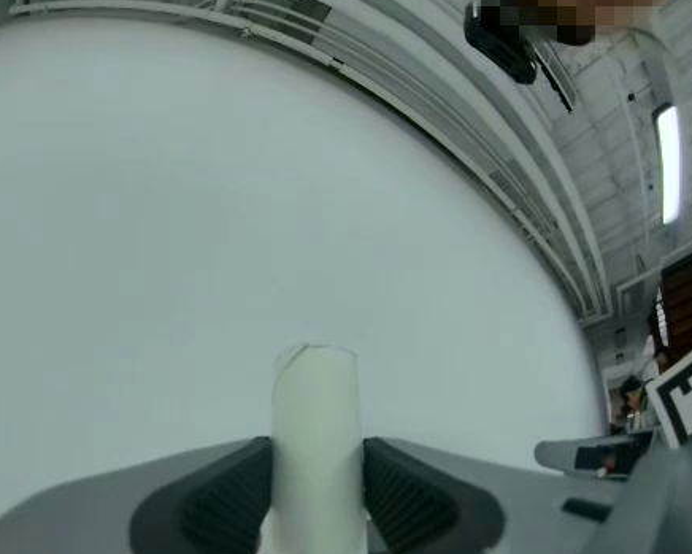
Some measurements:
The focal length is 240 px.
Of the spot at pixel (419, 127) and the old roll at (318, 462), the more remote from the camera is the spot at pixel (419, 127).
In this photo, of the spot at pixel (511, 351) and the spot at pixel (486, 170), the more distant one is the spot at pixel (486, 170).
Out of the spot at pixel (507, 130) and the spot at pixel (307, 330), closest to the camera is the spot at pixel (307, 330).
From the lens, the spot at pixel (319, 108) is about 72.0 centimeters away.
distance from the old roll at (318, 462) to the spot at pixel (507, 130) is roughly 154.0 centimeters
The estimated distance from the spot at pixel (486, 170) to the spot at pixel (307, 330) is 158.9 centimeters.
Along the camera's viewing axis, the spot at pixel (299, 105) is 65.6 centimeters out.
